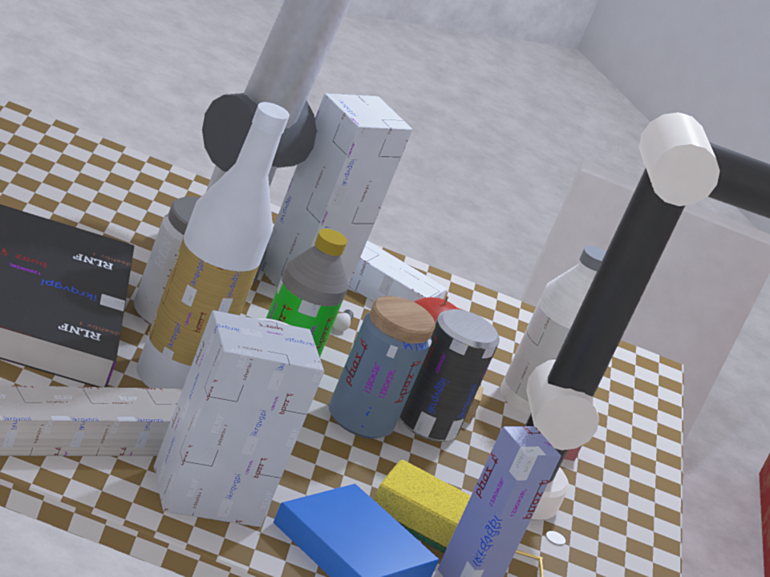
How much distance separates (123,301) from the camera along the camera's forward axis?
2187 mm

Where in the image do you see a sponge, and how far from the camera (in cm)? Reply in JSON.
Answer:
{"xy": [422, 504], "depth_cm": 206.0}

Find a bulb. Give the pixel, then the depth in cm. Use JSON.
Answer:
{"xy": [343, 320], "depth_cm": 235.4}

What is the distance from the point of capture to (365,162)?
2322 millimetres

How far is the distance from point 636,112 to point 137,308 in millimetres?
3382

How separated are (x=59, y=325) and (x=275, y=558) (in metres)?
0.33

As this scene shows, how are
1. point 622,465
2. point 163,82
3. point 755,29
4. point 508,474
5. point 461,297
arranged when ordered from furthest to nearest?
1. point 755,29
2. point 163,82
3. point 461,297
4. point 622,465
5. point 508,474

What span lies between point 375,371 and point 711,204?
10.103 feet

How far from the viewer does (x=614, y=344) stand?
82.80 inches

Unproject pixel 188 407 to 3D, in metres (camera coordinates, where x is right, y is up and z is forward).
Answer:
(-0.173, -0.105, 1.954)

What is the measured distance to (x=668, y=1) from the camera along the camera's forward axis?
5.42m

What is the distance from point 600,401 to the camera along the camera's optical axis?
8.004 ft

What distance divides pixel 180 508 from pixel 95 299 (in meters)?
0.29

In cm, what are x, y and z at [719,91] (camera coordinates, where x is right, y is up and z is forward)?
(78.7, 46.4, 524.4)

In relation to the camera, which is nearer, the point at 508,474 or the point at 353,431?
the point at 508,474

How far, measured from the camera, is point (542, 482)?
1.97 meters

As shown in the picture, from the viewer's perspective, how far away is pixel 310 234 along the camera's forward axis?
7.717 feet

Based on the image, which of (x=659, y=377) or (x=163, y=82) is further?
(x=163, y=82)

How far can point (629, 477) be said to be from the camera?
2.32 meters
